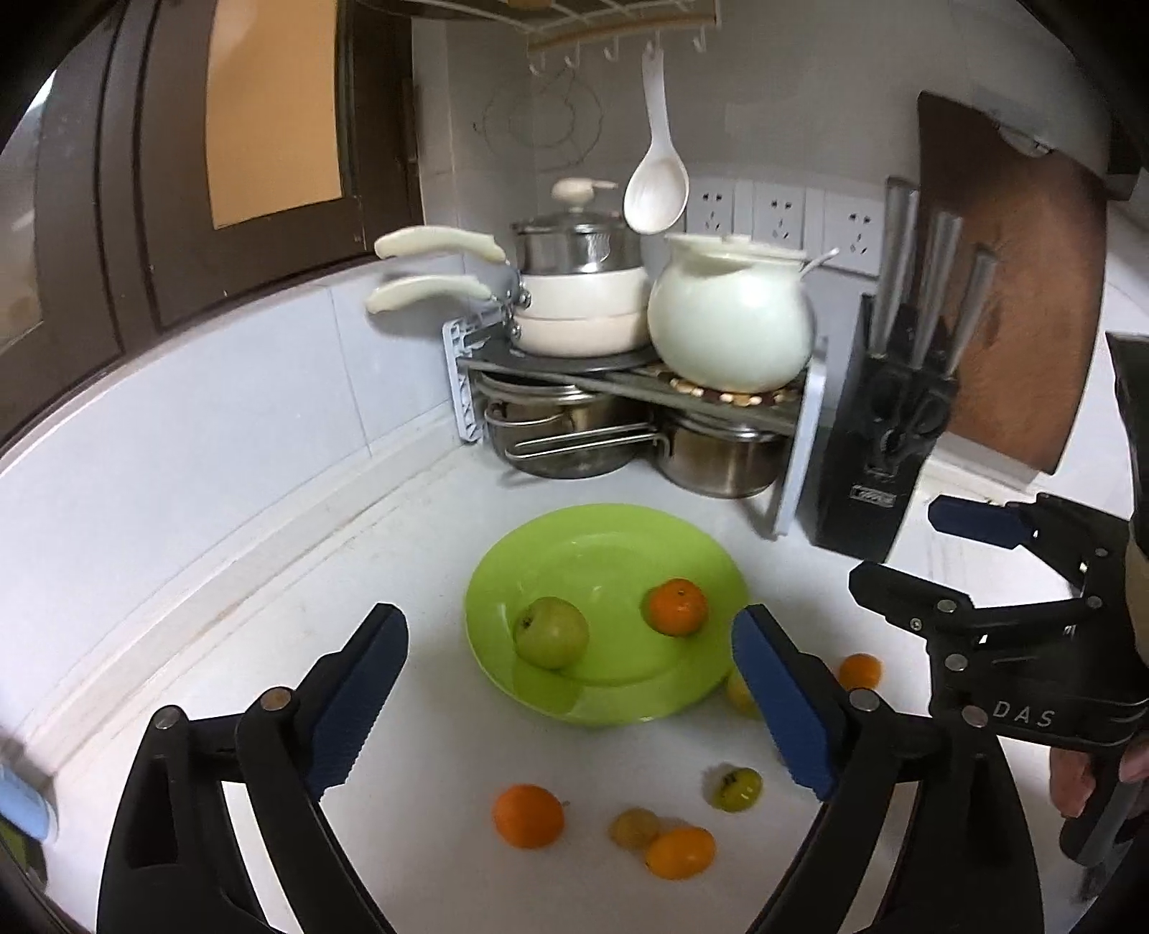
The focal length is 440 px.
Input: Could you tell me whether the green apple at (552, 634) would fit into a gap 0.06 metres wide? True or false?
Output: true
Input: Can you see whether the green apple at (552, 634) or the black knife block at (863, 494) is farther from the camera?
Output: the black knife block
Input: The lime-green plate at (600, 559) — depth (meters)?
Output: approximately 0.389 metres
